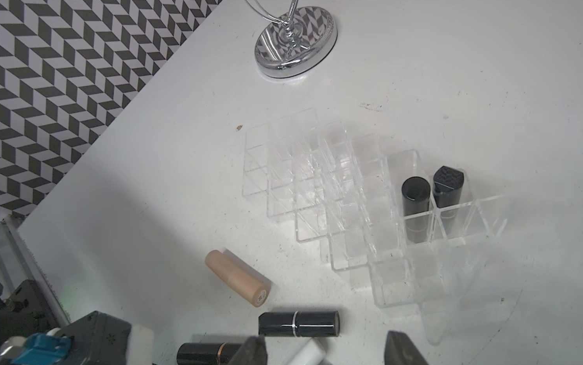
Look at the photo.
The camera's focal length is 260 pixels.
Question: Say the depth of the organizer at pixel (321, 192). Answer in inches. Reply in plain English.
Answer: Seen from the camera, the organizer at pixel (321, 192) lies at a depth of 11.9 in.

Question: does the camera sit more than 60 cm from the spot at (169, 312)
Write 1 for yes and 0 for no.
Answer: 0

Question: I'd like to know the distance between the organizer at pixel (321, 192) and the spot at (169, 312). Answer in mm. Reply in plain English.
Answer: As the crow flies, the organizer at pixel (321, 192) to the spot at (169, 312) is 214 mm.

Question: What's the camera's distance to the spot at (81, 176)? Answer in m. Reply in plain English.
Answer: In this image, the depth of the spot at (81, 176) is roughly 0.512 m.

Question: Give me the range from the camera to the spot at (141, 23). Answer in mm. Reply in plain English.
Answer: Relative to the camera, the spot at (141, 23) sits at a depth of 605 mm.

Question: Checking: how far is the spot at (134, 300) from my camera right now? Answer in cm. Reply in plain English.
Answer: The spot at (134, 300) sits 32.6 cm from the camera.

